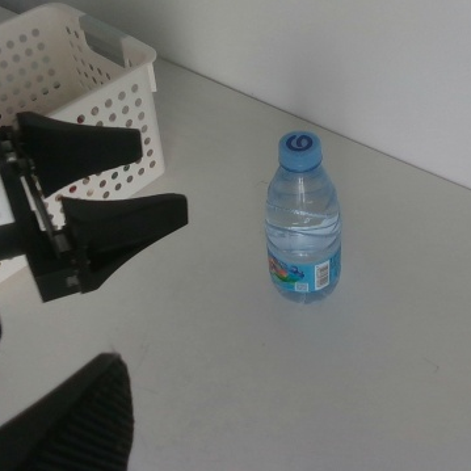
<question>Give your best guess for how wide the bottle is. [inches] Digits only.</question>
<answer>2.4</answer>
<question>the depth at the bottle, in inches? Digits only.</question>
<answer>18.2</answer>
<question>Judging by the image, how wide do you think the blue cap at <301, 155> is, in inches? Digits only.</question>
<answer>1.2</answer>
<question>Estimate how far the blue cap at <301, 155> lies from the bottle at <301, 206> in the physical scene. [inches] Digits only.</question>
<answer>1.8</answer>
